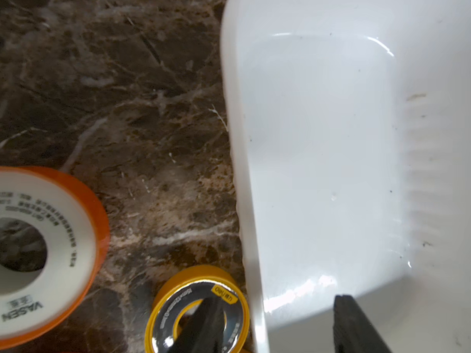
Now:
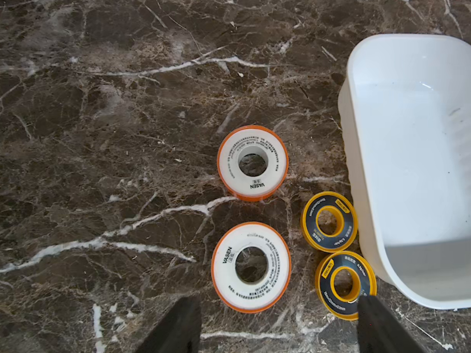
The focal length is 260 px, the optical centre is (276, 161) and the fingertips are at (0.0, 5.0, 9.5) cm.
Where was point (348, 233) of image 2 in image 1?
[233, 336]
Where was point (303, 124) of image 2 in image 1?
[152, 127]
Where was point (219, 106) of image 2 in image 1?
out of view
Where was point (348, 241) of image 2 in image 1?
[234, 350]
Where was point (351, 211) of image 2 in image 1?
[239, 298]
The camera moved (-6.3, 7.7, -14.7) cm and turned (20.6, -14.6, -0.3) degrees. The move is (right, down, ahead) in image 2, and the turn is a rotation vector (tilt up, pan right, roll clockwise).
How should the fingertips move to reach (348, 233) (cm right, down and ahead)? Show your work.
Same point in image 1: (233, 336)
Lens distortion: small
With the camera's turn undone = (233, 336) rotated by (-20.6, 14.6, 0.3) degrees = (295, 521)
Parallax in y = 521 - 233 = 288 px
Pixels from centre = 521 - 161 = 360 px
Depth = (focal length * move down - pixels from centre * move ahead) / parallax = (260 * 7.7 - 360 * (-14.7)) / 288 = (2002 - (-5292)) / 288 = 7294 / 288 = 25.3 cm
Right of the camera ≈ 7.0 cm
Down from the camera ≈ 6.6 cm
Offset = (right, down, depth) - fingertips = (7.0, 6.6, 25.3) - (0.0, 5.0, 9.5) = (7.0, 1.6, 15.8) cm
If I closed now, would that point be between the fingertips? no
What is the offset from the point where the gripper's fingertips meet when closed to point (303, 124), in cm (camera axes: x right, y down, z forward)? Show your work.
Same point in image 1: (152, 127)
Lens distortion: small
With the camera's turn undone = (152, 127) rotated by (-20.6, 14.6, 0.3) degrees = (225, 221)
Parallax in y = 221 - 124 = 97 px
Pixels from centre = 221 - 161 = 60 px
Depth = (focal length * move down - pixels from centre * move ahead) / parallax = (260 * 7.7 - 60 * (-14.7)) / 97 = (2002 - (-882)) / 97 = 2884 / 97 = 29.7 cm
Right of the camera ≈ 3.1 cm
Down from the camera ≈ -3.9 cm
Offset = (right, down, depth) - fingertips = (3.1, -3.9, 29.7) - (0.0, 5.0, 9.5) = (3.1, -8.9, 20.2) cm
If I closed now, would that point be between the fingertips? no
